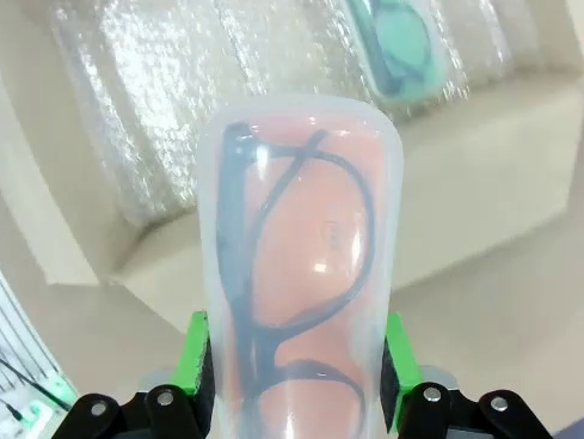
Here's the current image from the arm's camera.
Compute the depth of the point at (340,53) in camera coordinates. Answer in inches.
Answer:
~12.5 inches
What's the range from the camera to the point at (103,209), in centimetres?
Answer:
~29.5 centimetres
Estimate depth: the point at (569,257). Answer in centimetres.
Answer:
~38.0 centimetres
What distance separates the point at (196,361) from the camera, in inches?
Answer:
~4.8 inches
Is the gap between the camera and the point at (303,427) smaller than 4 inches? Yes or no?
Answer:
no
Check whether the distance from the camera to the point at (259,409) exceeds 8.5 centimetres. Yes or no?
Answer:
yes
